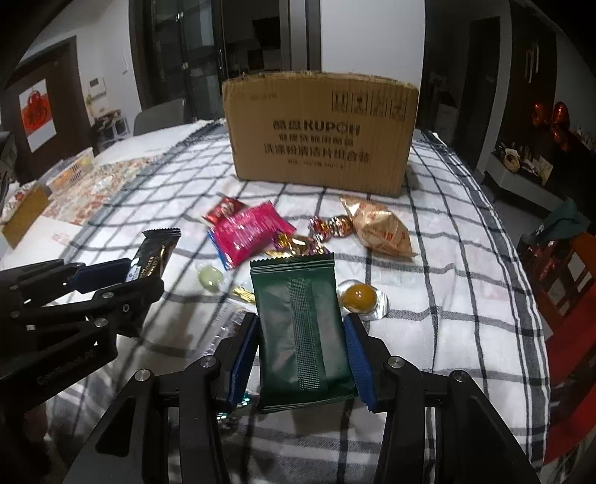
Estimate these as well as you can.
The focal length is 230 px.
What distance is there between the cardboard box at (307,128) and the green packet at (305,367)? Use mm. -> 243 mm
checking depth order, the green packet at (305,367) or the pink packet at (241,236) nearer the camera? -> the green packet
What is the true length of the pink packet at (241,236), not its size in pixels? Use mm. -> 72 mm
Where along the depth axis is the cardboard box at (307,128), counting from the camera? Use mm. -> 237 mm
